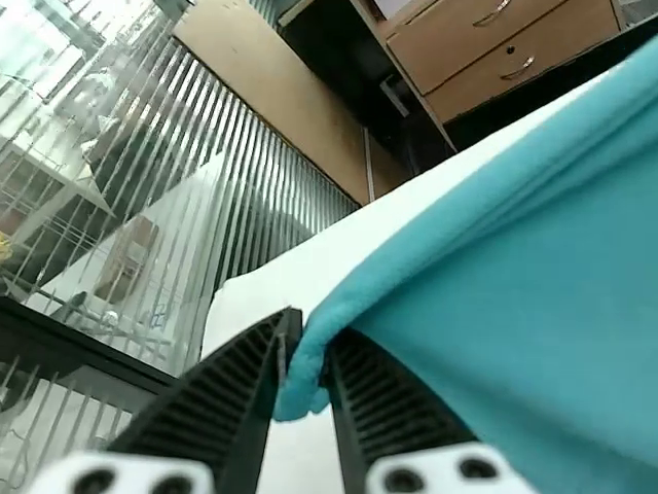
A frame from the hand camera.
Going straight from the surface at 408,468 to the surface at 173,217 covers 97.8 cm.
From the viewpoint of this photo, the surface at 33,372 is 62.3 cm away.
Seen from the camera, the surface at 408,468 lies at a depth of 7.3 cm.
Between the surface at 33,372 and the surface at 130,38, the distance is 77.9 cm.
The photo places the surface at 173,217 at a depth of 98.4 cm.
